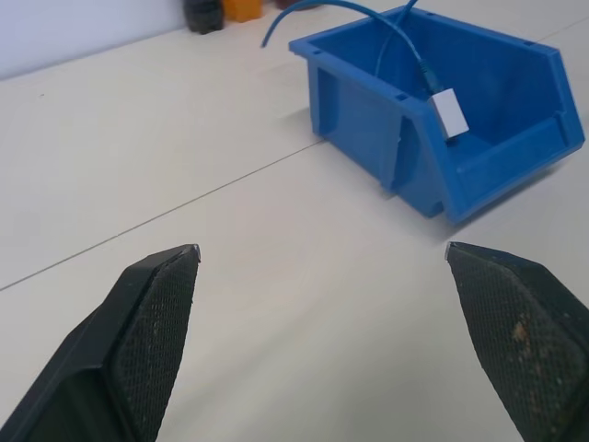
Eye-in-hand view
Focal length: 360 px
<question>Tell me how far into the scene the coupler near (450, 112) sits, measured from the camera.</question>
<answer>28.2 centimetres</answer>
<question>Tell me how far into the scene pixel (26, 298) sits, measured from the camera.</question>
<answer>22.3 centimetres</answer>
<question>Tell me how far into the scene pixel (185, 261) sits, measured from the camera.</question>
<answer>9.0 centimetres</answer>
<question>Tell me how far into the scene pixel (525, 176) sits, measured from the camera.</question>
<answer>22.7 centimetres</answer>
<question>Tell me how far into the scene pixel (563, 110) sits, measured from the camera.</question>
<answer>24.0 centimetres</answer>
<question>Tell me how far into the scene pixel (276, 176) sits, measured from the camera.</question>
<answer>28.4 centimetres</answer>
